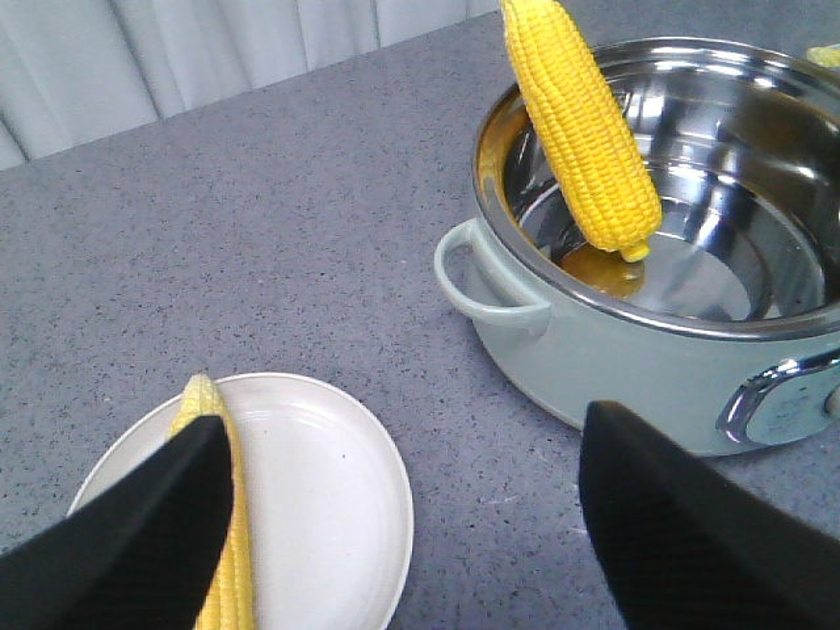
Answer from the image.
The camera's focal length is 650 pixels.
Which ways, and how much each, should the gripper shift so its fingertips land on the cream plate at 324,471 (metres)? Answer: 0.046 m left / 0.177 m down / 0.224 m forward.
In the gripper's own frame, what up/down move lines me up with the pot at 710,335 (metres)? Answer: 0.053 m down.
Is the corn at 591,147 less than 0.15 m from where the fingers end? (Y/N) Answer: N.
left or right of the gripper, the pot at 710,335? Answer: Right.
